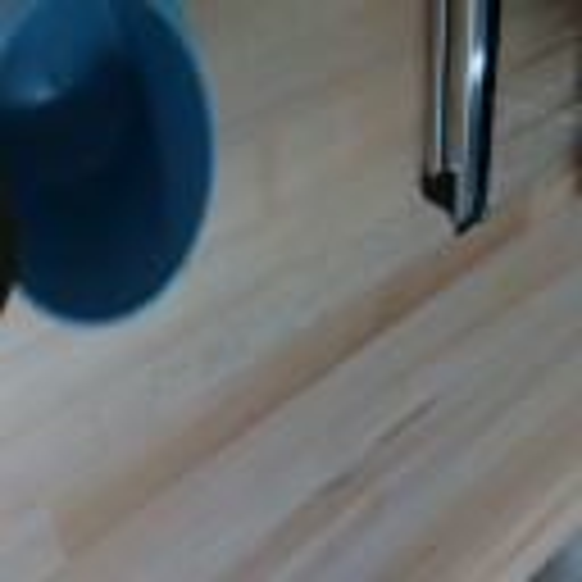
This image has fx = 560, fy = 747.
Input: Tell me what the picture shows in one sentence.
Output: The picture shows a wooden surface made of joined strips, with a blue cup-like container at the upper left and a clear object with metallic and black edging at the upper right.
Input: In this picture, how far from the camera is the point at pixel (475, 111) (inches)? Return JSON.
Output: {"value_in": 13.2}
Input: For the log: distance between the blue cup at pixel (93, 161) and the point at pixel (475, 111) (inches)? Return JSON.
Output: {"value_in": 8.5}
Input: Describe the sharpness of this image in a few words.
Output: Blurry and low resolution
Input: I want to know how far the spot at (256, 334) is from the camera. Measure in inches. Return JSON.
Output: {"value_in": 14.2}
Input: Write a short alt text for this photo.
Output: A blue cup and a shiny metal-edged object on a light wooden surface.
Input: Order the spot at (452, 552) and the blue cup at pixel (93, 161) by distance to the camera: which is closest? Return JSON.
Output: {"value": "blue cup at pixel (93, 161)"}
